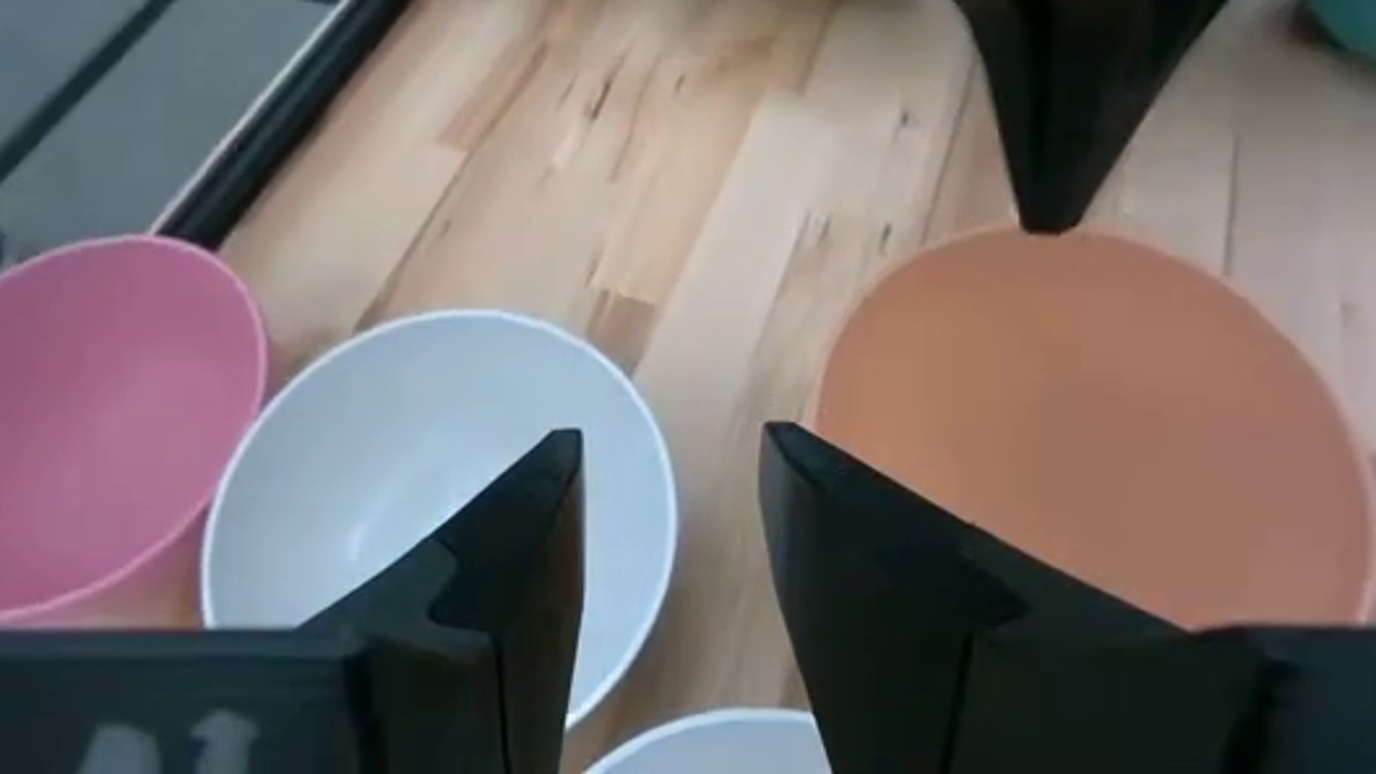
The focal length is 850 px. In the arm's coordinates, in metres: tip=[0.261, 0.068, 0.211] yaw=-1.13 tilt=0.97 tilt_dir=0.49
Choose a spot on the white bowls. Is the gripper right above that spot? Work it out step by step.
White bowls: pixel (441, 488)
Going straight down, the gripper lands at: (673, 744)
Gap right in the picture ≈ -0.085 m
Gap up in the picture ≈ 0.088 m
Picture right, in the arm's axes = (cos(yaw), sin(yaw)) = (cos(-1.13), sin(-1.13)) = (0.427, -0.904)
Picture up, in the arm's axes = (-sin(yaw), cos(yaw)) = (0.904, 0.427)
Move = gap right × picture right + gap up × picture up = -0.085 × (0.427, -0.904) + 0.088 × (0.904, 0.427) = (0.043, 0.114) m
Target = tip + move = (0.261, 0.068) + (0.043, 0.114) = (0.304, 0.182) m
Length of the move = √(0.043² + 0.114²) = 0.122 m
Lined up (within 0.02 m)? 0.122 ≥ 0.02, so no
